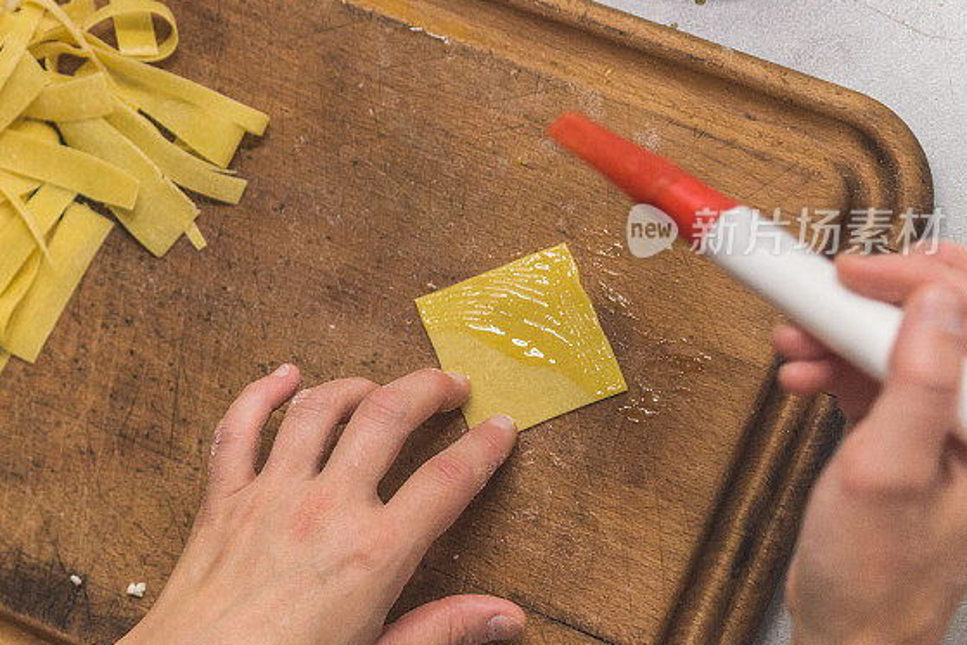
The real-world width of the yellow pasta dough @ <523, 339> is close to 2.4 inches.
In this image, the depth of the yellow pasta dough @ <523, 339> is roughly 19.0 inches.
